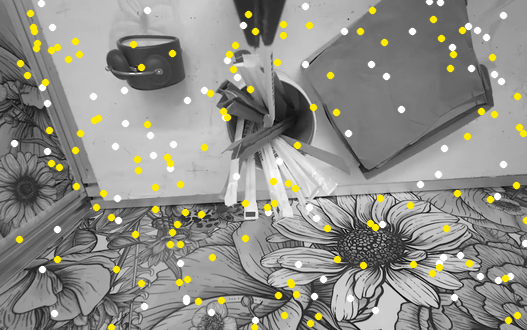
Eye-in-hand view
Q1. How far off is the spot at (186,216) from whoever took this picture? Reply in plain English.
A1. About 485 mm.

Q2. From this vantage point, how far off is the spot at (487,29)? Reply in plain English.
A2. Roughly 381 mm from the viewpoint.

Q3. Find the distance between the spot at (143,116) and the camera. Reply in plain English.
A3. The spot at (143,116) sits about 433 mm away.

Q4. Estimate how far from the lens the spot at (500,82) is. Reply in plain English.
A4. 408 mm or so.

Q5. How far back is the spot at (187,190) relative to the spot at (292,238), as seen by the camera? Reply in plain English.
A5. by 86 mm

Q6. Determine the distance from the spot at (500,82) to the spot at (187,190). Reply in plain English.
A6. Roughly 578 mm in a straight line.

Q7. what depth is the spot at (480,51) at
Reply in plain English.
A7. Maybe 392 mm.

